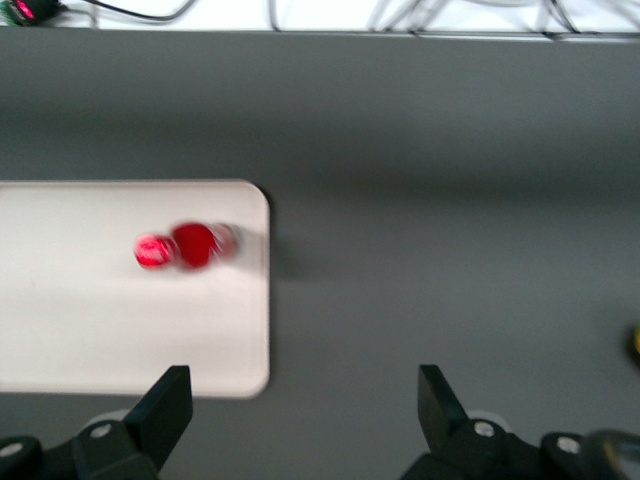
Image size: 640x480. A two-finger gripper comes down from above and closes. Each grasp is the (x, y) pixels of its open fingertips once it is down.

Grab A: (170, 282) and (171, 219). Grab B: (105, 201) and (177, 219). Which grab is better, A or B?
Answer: A

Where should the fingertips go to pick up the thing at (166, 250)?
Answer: [[175, 222], [180, 278]]

